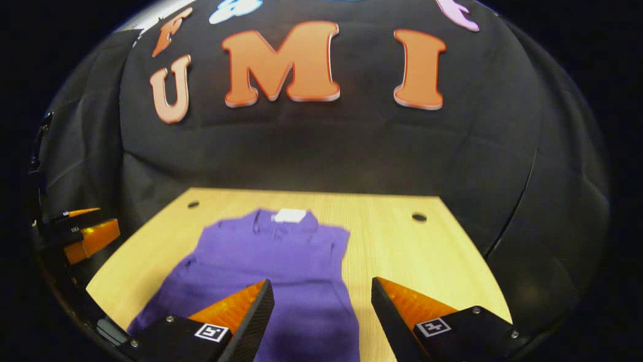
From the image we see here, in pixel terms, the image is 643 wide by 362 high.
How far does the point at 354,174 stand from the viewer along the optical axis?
0.69 metres

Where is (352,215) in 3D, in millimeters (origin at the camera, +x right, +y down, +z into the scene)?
(100, 123, 619)

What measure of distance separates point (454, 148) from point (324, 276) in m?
0.61

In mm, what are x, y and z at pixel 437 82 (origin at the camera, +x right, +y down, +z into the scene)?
(342, -339, 441)

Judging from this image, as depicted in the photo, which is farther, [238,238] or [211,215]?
[211,215]

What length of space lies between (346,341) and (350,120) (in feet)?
1.98

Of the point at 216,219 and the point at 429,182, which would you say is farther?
the point at 429,182

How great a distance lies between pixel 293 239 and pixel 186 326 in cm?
44.7

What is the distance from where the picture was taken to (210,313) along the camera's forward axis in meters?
0.08

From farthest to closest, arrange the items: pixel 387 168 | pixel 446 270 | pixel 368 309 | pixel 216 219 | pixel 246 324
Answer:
1. pixel 387 168
2. pixel 216 219
3. pixel 446 270
4. pixel 368 309
5. pixel 246 324

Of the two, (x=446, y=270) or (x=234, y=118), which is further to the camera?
(x=234, y=118)

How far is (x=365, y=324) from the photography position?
24.5cm

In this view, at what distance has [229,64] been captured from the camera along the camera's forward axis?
0.47 meters

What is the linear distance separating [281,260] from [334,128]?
44.4cm

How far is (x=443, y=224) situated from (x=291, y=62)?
72.2 cm

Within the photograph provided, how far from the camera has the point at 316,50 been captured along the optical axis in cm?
43.4

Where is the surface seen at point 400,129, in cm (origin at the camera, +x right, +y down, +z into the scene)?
(24.5, -18.3, 56.3)

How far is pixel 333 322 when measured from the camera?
0.25 meters

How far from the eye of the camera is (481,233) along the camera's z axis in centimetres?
73.4

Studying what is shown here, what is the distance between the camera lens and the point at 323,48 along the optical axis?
431mm

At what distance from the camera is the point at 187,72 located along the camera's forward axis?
47.6cm

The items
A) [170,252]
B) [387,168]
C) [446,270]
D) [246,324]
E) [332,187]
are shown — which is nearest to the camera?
[246,324]

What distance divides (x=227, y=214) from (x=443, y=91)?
831mm
